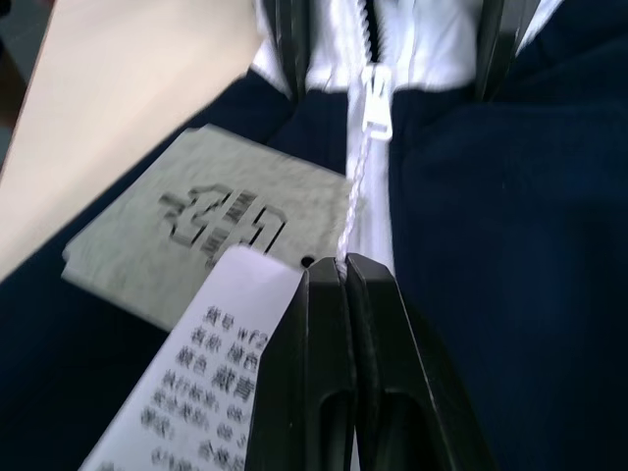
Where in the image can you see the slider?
[378,109]

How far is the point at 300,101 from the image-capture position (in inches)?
5.58

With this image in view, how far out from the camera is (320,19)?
0.458 feet

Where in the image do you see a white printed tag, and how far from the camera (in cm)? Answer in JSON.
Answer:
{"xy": [197, 382], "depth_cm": 7.8}

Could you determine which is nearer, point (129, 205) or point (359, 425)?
point (359, 425)

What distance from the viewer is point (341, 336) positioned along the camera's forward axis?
62mm

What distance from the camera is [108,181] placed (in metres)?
0.14

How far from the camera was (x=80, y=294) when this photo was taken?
104 millimetres

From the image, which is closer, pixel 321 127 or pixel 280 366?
pixel 280 366

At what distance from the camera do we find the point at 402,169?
123mm

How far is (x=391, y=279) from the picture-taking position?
0.08m

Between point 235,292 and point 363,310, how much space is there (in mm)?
40

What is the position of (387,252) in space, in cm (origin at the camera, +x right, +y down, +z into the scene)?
(2.2, 0.5, 10.9)

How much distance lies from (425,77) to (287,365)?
0.385 feet

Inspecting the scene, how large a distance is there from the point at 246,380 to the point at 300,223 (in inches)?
1.87

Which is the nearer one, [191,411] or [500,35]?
[191,411]

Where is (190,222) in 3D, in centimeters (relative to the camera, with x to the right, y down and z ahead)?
(-3.4, -0.4, 11.3)

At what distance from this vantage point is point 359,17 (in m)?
0.14

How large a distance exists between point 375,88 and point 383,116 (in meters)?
0.01
